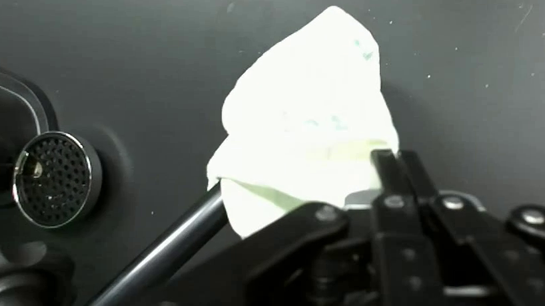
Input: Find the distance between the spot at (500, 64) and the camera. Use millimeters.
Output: 372 millimetres
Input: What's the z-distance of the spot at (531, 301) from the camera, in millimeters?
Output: 83 millimetres
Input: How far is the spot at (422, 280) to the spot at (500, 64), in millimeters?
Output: 334 millimetres
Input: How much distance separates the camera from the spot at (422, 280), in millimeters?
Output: 90 millimetres
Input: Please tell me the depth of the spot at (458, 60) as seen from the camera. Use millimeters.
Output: 383 millimetres
